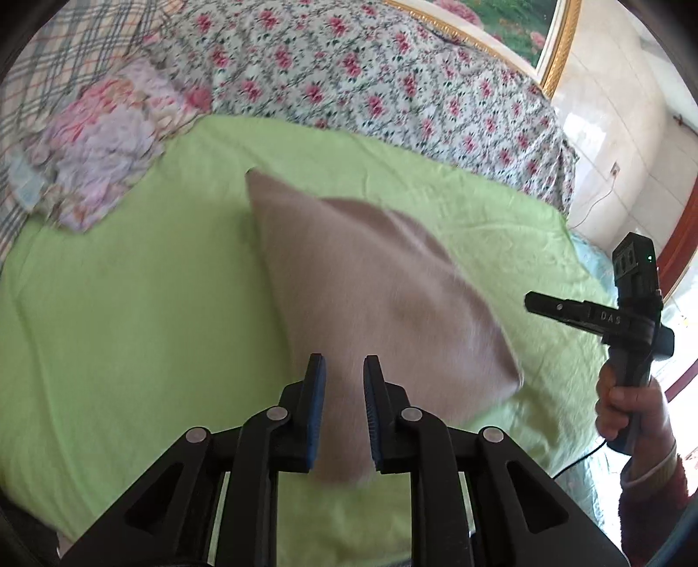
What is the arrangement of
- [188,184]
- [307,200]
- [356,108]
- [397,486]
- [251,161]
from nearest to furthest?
[397,486] → [307,200] → [188,184] → [251,161] → [356,108]

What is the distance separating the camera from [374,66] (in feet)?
1.446

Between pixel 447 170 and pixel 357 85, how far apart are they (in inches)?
12.83

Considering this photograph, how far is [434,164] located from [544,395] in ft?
1.958

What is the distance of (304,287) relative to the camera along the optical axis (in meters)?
0.212

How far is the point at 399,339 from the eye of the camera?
206 millimetres

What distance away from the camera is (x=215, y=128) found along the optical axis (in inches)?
17.44

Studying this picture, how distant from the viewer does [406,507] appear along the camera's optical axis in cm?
15.7

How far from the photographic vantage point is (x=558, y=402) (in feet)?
0.850

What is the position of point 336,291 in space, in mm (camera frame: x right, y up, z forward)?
(-7, 1, 211)

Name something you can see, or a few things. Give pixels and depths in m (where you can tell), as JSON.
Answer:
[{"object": "folded floral cloth", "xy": [100, 144]}, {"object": "green sheet", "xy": [130, 305], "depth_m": 0.199}, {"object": "beige-pink small garment", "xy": [371, 297], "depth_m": 0.220}, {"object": "floral quilt", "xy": [392, 78], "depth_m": 0.475}]

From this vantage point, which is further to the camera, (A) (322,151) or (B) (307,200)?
(A) (322,151)

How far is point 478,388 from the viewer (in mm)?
206

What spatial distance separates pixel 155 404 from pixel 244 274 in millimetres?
160

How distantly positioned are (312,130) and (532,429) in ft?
2.234

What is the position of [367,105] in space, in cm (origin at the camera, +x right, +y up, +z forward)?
(5.4, 44.5, 52.6)

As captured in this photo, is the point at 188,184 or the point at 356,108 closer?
the point at 188,184

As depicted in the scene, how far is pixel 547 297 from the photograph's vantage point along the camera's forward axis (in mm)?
169
